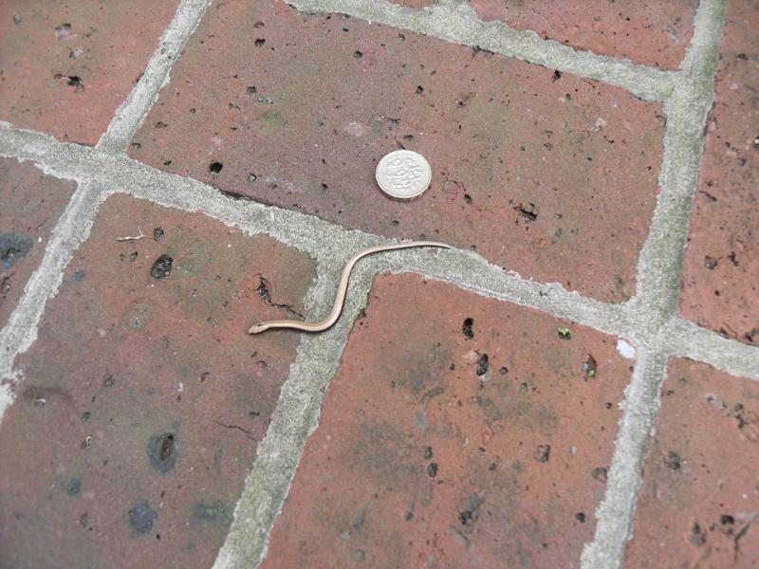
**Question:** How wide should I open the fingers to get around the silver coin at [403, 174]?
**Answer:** 0.9 inches

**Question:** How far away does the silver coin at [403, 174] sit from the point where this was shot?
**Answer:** 13.6 inches

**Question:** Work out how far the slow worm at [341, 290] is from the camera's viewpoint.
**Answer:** 12.9 inches

